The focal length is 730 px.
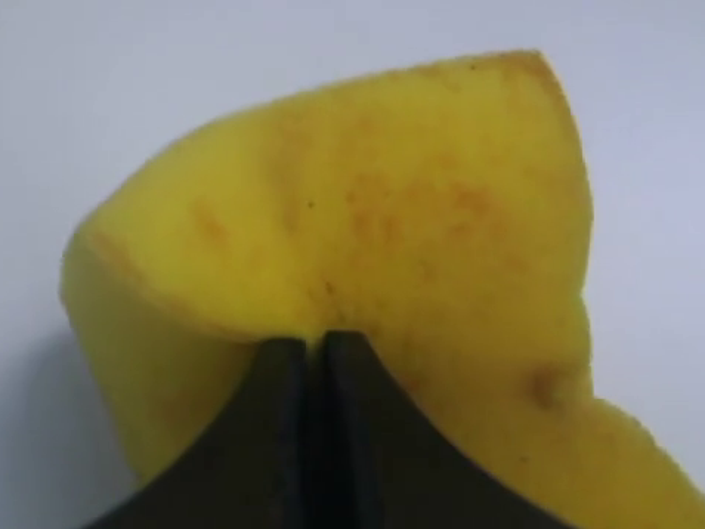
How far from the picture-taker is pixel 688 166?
0.197 m

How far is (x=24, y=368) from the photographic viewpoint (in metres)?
0.169

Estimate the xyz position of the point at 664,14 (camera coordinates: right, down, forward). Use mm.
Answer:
(90, -73, 216)

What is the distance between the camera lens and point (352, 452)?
0.269 feet

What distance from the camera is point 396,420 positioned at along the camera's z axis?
8.9cm

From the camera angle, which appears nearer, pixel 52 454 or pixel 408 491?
pixel 408 491

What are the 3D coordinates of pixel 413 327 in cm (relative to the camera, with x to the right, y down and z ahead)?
(1.1, 1.1, 13.1)

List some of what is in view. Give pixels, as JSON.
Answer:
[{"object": "sponge", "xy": [399, 213]}]

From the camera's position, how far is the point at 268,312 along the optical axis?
0.122 metres

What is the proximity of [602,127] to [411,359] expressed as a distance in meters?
0.105

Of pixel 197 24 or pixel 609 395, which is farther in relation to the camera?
pixel 197 24

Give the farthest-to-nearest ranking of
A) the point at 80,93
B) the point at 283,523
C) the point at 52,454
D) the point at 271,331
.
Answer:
the point at 80,93, the point at 52,454, the point at 271,331, the point at 283,523

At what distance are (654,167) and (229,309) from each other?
12.9cm

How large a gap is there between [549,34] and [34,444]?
17.3cm

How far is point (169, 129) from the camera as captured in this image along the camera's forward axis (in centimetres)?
19.4

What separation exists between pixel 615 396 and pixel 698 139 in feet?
0.249

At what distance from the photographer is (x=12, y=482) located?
0.527ft

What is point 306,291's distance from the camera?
124 millimetres
